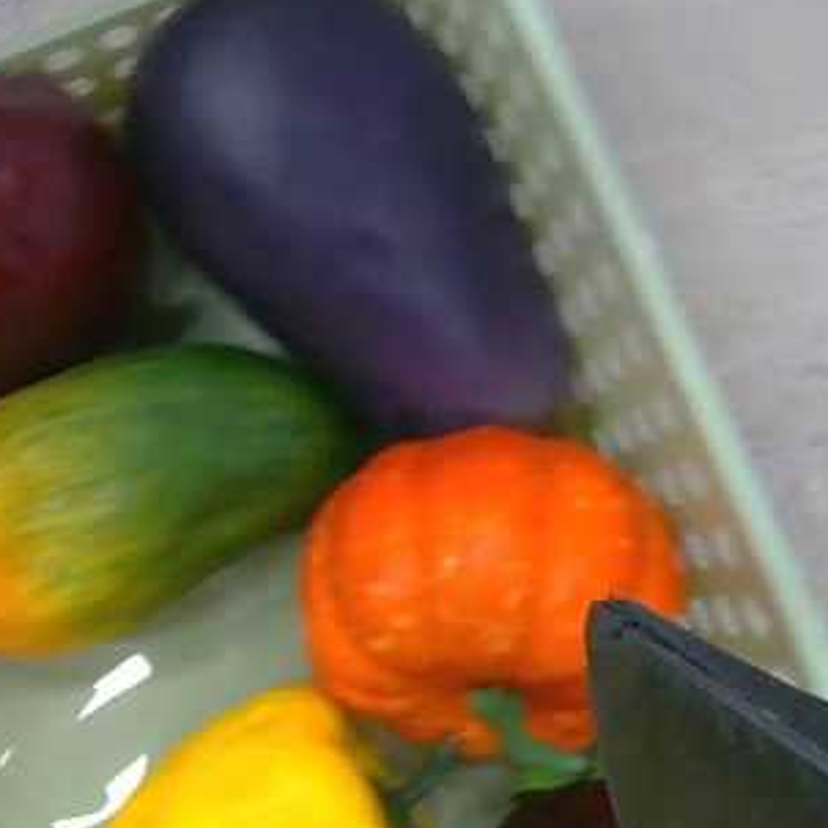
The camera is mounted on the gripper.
A curtain is raised over the photo from its bottom edge. Which of the orange-green fruit at (x=113, y=481) or the purple eggplant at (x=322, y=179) gets covered first?
the orange-green fruit
Zoomed in at the bottom of this image and scrolling up, which of the orange-green fruit at (x=113, y=481) or the purple eggplant comes into view first?
the orange-green fruit
To tow the orange-green fruit at (x=113, y=481) over to the orange pumpkin, which way should the robot drag it, right or left?
right
To make space for a caption beside the purple eggplant, away from the orange-green fruit at (x=113, y=481), should the image be padded on the left or right edge?
right
